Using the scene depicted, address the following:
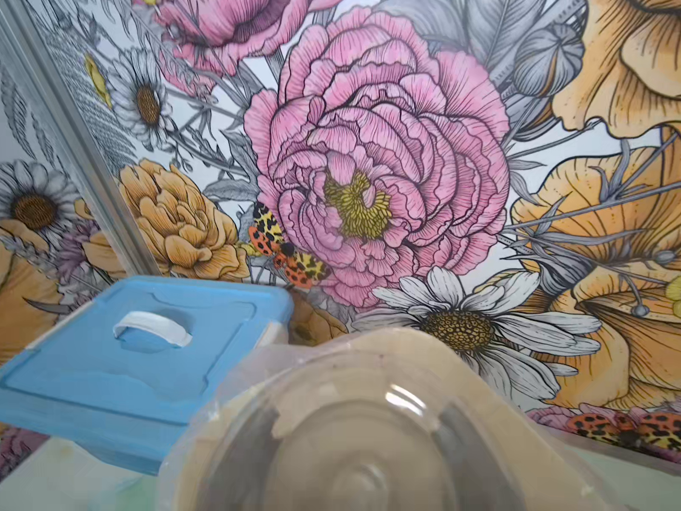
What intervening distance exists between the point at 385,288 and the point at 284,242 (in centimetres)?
17.3

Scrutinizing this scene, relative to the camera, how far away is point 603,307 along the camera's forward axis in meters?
0.320

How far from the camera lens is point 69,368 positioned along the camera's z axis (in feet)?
1.149

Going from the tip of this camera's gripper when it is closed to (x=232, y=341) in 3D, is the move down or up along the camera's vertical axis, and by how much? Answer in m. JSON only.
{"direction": "down", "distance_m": 0.047}

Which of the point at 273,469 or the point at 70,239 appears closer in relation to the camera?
the point at 273,469

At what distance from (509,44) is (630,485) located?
522 mm

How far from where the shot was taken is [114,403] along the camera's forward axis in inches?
12.01

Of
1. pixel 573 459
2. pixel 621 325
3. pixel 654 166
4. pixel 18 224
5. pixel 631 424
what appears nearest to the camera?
pixel 573 459

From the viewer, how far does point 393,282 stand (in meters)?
0.418

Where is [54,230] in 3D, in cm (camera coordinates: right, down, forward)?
(-46.9, -3.8, 49.3)

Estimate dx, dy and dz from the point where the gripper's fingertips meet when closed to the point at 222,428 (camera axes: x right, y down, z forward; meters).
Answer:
(-0.084, 0.055, 0.101)

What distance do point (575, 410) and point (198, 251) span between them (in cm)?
67.0

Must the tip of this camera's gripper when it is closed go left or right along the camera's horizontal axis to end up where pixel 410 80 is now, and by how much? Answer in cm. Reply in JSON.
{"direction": "right", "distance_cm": 6.6}

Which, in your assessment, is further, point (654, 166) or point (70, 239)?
point (70, 239)

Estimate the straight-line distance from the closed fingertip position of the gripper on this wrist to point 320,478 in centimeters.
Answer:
12.0

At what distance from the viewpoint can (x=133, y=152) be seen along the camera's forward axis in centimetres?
48.2

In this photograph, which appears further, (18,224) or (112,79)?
(18,224)

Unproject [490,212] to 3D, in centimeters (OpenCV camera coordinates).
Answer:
(17.1, -4.5, 32.0)

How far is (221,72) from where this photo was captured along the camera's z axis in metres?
0.361

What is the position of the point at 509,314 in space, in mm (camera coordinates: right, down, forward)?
(228, 74, 371)

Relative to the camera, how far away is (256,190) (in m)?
0.429

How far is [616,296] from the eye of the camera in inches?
12.18

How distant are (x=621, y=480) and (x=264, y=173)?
0.619 metres

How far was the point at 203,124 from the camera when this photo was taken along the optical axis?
40.7 centimetres

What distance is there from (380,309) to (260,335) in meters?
0.188

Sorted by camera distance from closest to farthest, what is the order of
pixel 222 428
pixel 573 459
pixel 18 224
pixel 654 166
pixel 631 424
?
1. pixel 573 459
2. pixel 222 428
3. pixel 654 166
4. pixel 631 424
5. pixel 18 224

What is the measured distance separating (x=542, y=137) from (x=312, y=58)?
245mm
